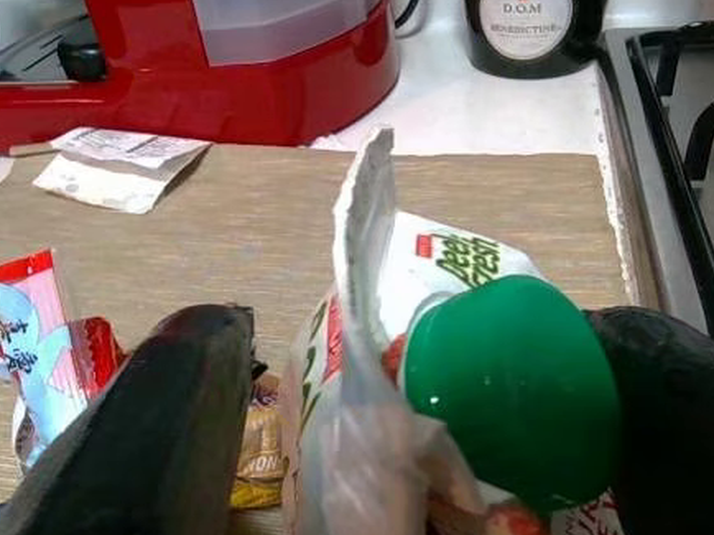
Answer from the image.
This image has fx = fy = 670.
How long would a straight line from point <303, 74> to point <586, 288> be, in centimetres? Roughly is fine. 19 centimetres.
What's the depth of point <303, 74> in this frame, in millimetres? 349 millimetres.
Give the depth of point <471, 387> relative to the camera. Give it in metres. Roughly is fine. 0.07 metres.
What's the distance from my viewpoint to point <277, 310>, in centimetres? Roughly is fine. 25 centimetres.
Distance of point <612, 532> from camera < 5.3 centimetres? No.
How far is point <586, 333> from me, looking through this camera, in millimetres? 78 millimetres.
